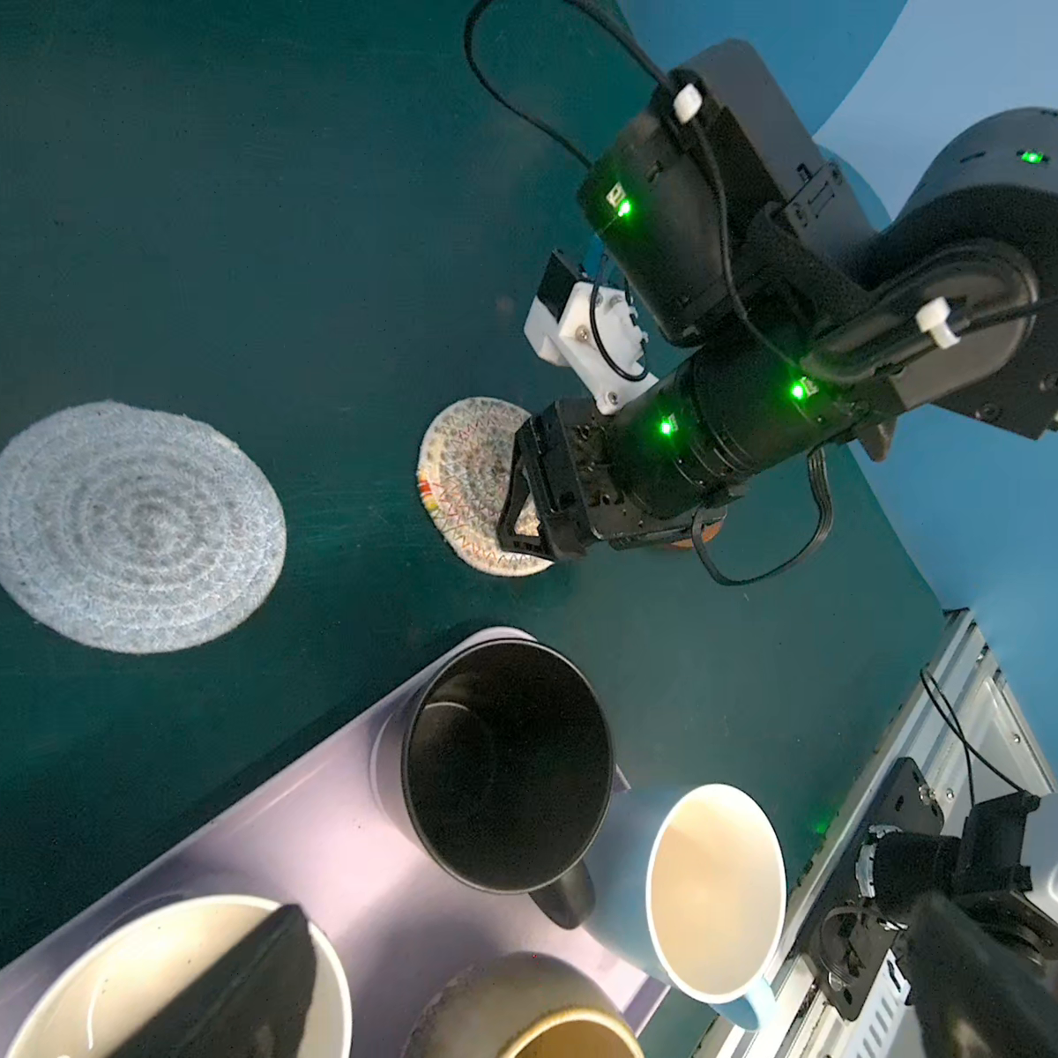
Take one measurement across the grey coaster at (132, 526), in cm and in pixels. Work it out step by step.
True size ≈ 10.2 cm
Edges: (108, 650), (156, 411)
Apparent size = √((156 - 108)² + (650 - 411)²) = 244 px
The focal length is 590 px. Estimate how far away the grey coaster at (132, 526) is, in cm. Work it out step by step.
Distance = focal length × true size / apparent size = 590 × 10.2 / 244 = 24.7 cm
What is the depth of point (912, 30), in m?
0.448
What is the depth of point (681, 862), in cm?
31.7
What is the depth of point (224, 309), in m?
0.300
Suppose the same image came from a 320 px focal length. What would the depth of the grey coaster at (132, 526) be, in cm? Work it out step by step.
Distance = focal length × true size / apparent size = 320 × 10.2 / 244 = 13.4 cm
